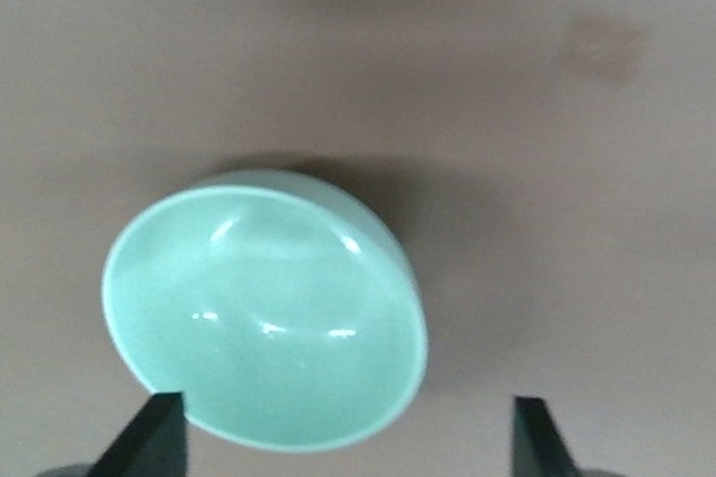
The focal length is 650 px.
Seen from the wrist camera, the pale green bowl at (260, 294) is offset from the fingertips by 4.8 centimeters to the left.
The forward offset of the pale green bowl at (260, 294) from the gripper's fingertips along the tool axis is 12.4 centimeters.
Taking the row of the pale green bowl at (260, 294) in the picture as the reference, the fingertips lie below it.
